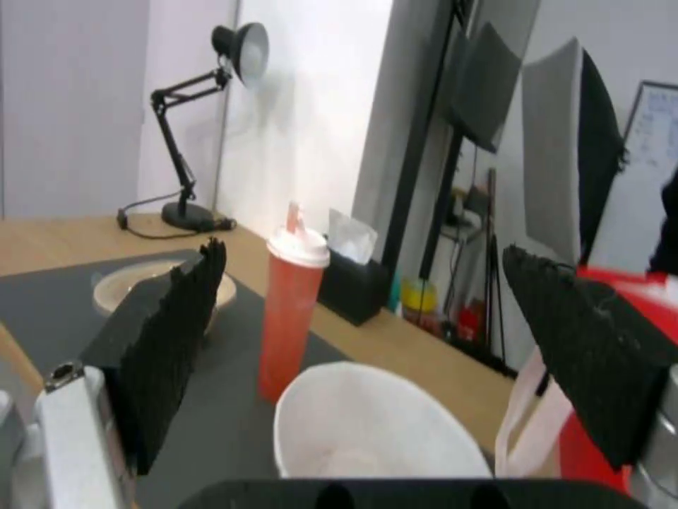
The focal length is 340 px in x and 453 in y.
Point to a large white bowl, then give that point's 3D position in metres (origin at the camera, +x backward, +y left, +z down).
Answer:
[371, 424], at (-0.447, -0.042, 0.168)

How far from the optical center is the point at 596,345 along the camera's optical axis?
86 millimetres

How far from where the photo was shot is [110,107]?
3.934 feet

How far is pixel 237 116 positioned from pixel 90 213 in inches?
24.27

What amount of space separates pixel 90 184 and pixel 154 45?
1.448 ft

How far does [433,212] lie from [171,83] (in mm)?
1087

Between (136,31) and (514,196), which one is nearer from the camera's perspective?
(136,31)

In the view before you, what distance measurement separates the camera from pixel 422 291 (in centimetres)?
109.4

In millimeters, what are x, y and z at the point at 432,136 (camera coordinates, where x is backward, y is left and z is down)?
(-1212, -330, -312)

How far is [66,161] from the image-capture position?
1125mm

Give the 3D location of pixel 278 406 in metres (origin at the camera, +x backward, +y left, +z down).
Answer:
(-0.360, 0.064, 0.121)

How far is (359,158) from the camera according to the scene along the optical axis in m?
0.920

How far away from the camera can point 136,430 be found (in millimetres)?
77

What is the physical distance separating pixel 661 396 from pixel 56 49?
141.7cm

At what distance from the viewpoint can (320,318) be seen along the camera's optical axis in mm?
769

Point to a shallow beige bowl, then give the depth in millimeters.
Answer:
(113, 286), 517 millimeters

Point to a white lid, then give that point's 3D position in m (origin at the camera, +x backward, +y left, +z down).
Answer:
(299, 248), at (-0.451, 0.052, -0.005)

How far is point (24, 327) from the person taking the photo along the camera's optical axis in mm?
503

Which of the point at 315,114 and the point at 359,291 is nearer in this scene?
the point at 359,291

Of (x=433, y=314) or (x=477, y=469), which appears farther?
(x=433, y=314)
